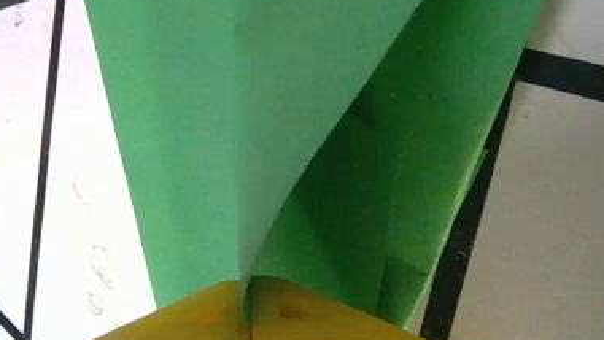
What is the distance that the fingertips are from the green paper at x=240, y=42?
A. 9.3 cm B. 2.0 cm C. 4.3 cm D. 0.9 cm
C.
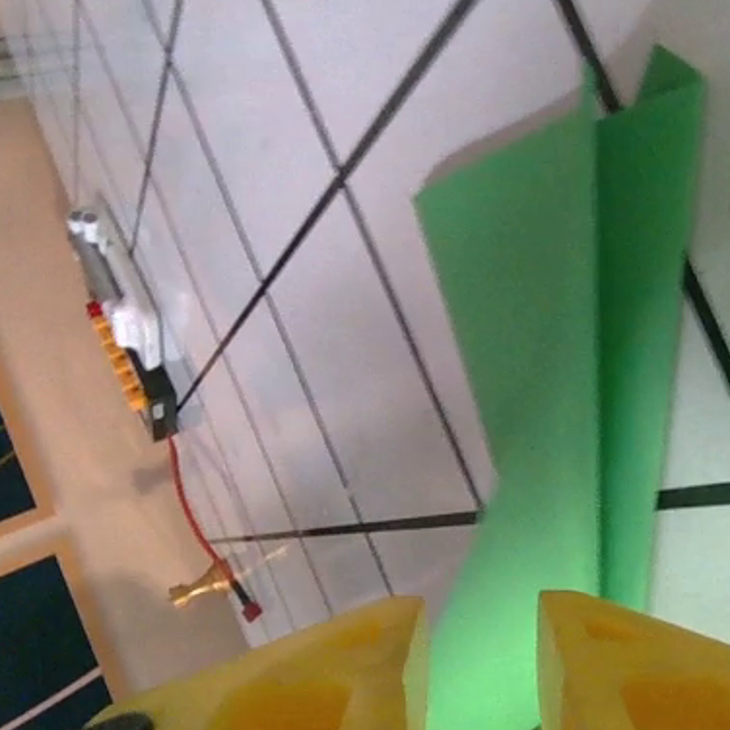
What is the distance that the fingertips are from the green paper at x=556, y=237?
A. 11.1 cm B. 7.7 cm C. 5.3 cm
B.
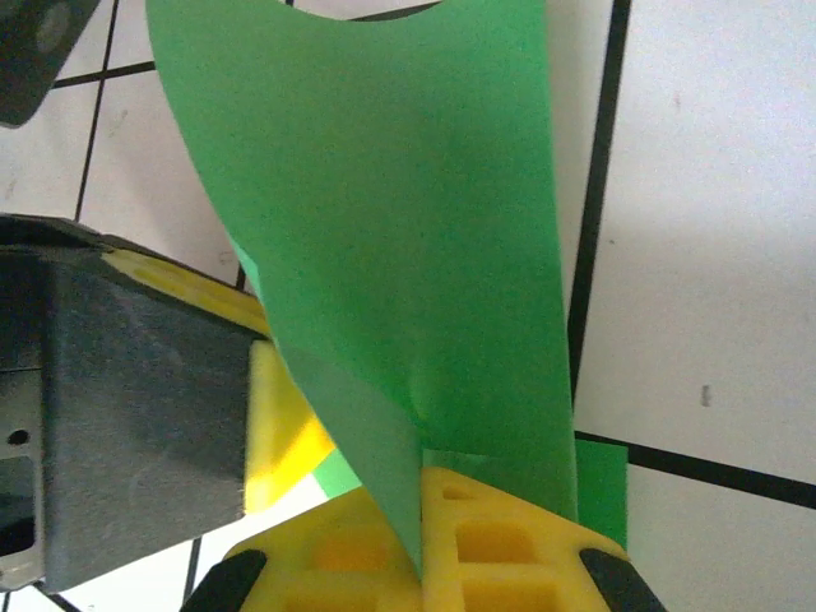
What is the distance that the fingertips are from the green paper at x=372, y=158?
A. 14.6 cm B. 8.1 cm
B.
